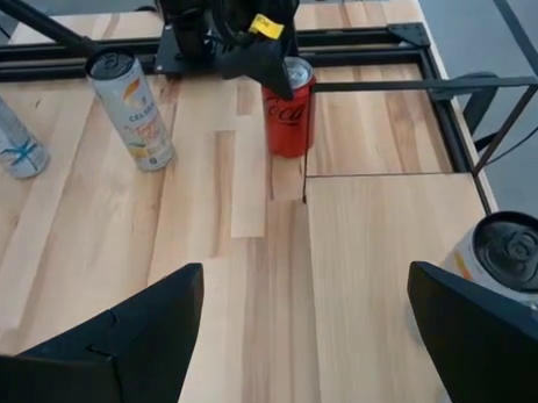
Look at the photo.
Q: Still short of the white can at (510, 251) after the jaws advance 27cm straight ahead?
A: No
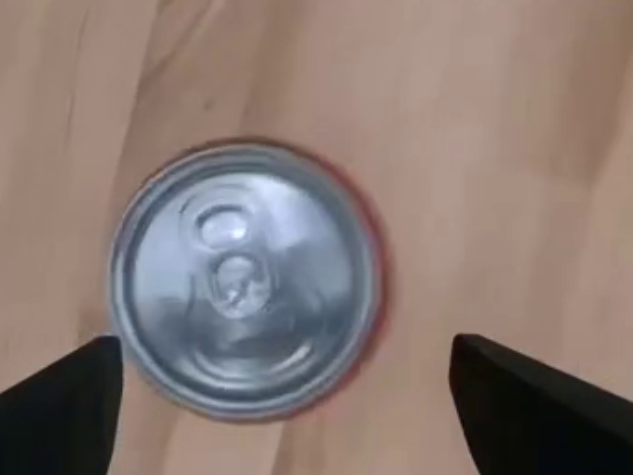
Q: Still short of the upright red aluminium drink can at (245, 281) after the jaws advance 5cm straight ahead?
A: Yes
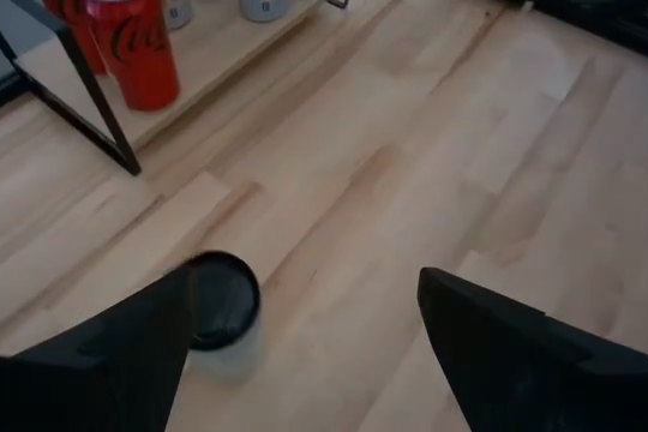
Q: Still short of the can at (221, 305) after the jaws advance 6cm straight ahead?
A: Yes
